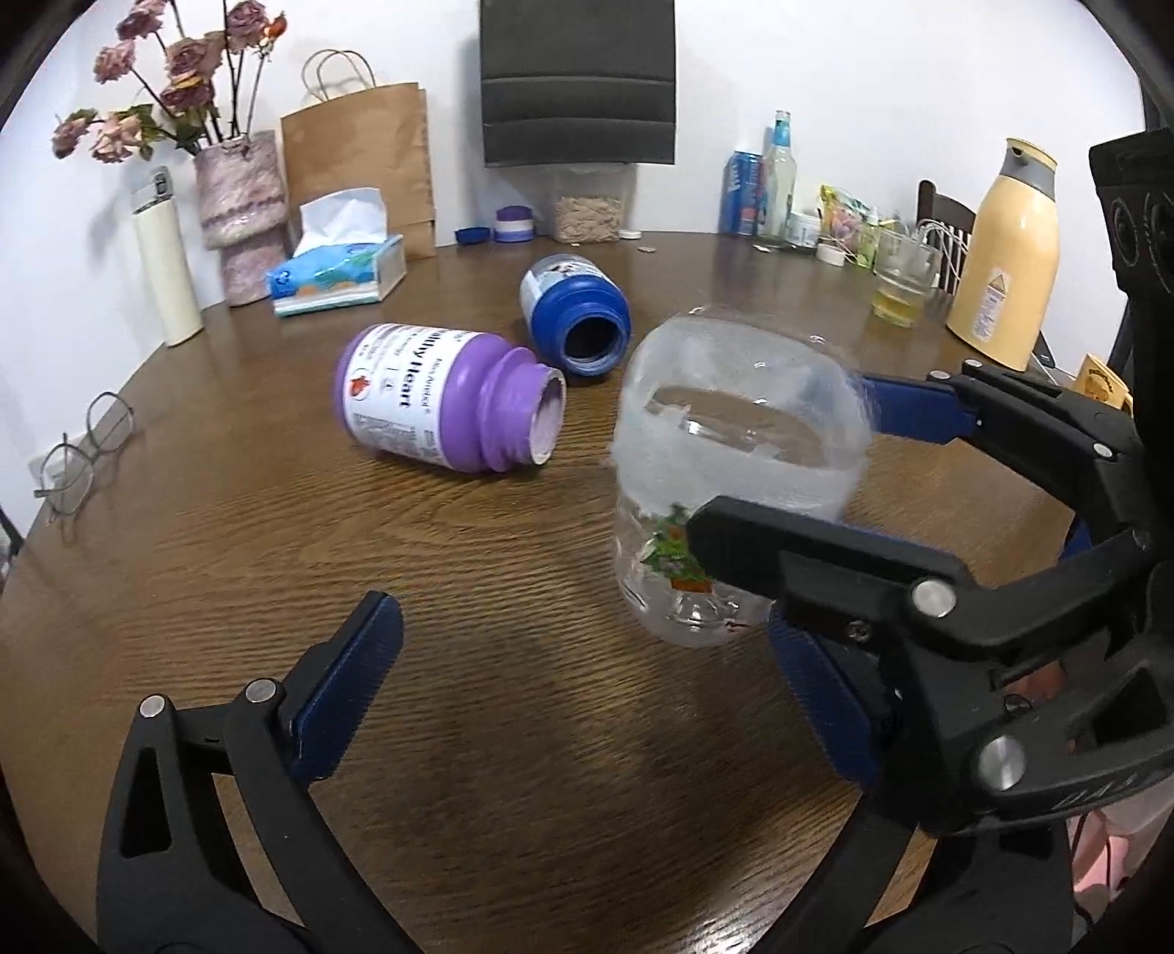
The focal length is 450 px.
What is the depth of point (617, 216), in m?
0.579
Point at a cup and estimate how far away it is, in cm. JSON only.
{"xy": [907, 263], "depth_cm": 38.4}
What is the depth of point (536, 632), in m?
0.151
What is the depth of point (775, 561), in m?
0.078
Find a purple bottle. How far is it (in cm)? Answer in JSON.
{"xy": [470, 402], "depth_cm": 17.4}
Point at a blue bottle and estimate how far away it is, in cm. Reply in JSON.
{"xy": [577, 312], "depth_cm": 24.0}
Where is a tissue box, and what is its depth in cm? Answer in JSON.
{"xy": [332, 276], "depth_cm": 37.5}
